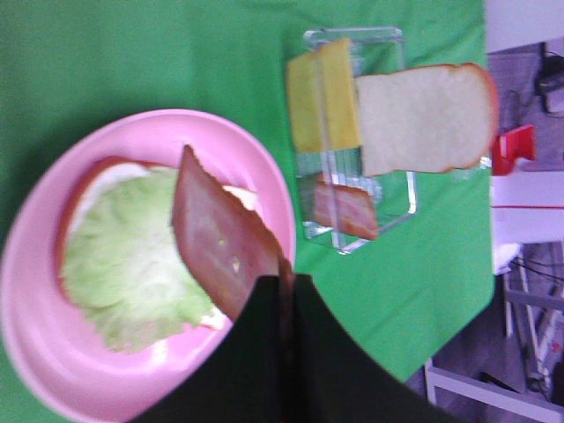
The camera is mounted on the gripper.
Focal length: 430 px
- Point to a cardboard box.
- Can't see any cardboard box.
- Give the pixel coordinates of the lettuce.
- [122, 264]
